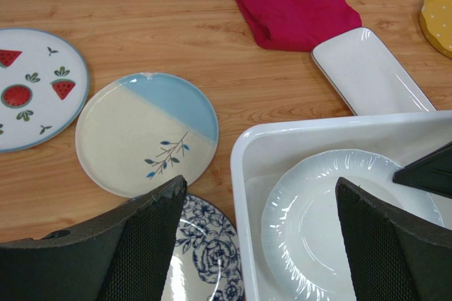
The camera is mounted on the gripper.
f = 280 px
Q1. If the camera pans left, does the cream-and-blue plate @ (146,135) leave the frame later or earlier than whatever is at the centre right now?
A1. Later

Q2. Left or right: which direction should I push the cream-and-blue plate @ (146,135) to close its gap with the photo's centre line?
A2. Right

